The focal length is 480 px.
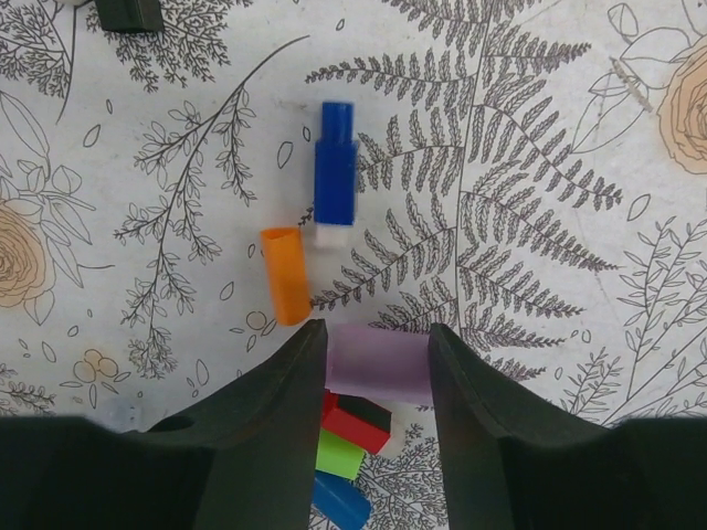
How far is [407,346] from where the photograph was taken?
0.146 meters

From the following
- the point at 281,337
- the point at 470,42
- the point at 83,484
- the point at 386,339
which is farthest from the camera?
the point at 281,337

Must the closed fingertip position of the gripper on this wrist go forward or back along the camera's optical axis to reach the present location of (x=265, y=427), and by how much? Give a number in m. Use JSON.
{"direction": "back", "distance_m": 0.077}

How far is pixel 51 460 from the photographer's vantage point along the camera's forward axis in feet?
0.109

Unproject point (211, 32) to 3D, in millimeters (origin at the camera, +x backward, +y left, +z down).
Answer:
(-135, 39, -65)

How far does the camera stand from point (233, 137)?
0.145m

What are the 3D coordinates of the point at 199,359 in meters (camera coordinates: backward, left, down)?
(-0.176, 0.056, 0.034)

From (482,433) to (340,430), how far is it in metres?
0.106

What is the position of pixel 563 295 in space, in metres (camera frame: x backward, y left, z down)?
(-0.152, -0.070, 0.010)

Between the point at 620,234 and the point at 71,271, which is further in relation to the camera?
the point at 71,271

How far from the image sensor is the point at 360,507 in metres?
0.180

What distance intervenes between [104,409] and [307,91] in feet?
0.475

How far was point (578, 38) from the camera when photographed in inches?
4.91

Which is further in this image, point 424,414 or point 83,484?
point 424,414

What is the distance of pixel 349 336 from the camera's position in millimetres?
152

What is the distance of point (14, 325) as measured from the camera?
0.179 meters

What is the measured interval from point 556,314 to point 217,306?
116mm

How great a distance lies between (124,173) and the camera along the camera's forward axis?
15.3cm

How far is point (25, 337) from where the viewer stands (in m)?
0.181

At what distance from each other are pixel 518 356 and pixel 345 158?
0.297 feet

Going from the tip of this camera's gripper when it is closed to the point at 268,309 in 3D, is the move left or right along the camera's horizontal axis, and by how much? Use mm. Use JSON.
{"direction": "left", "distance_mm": 37}

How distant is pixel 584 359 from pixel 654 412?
0.036 m

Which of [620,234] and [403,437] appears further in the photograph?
[403,437]

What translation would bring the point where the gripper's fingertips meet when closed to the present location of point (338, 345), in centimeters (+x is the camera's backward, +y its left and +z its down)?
(-0.1, 1.3, 0.5)

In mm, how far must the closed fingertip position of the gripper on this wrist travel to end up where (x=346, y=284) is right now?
20

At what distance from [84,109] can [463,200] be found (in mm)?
117

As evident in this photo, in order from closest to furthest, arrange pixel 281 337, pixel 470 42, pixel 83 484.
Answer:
1. pixel 83 484
2. pixel 470 42
3. pixel 281 337
